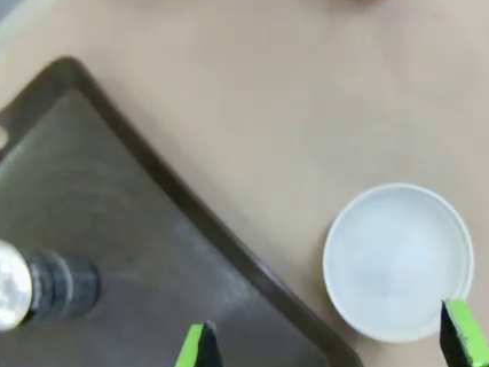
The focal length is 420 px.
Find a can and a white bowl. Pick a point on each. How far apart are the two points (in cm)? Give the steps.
Can: pixel (16, 287), depth: about 18.5 cm
White bowl: pixel (397, 255), depth: about 30.8 cm
Offset in the image plane: about 23.1 cm
Depth offset = 30.8 - 18.5 = 12.3 cm
Total distance = sqrt(offset in the image plane^2 + depth offset^2) = sqrt(23.1^2 + 12.3^2) = 26.2 cm
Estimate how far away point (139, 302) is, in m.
0.295
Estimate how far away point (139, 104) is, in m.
0.327
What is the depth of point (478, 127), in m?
0.345
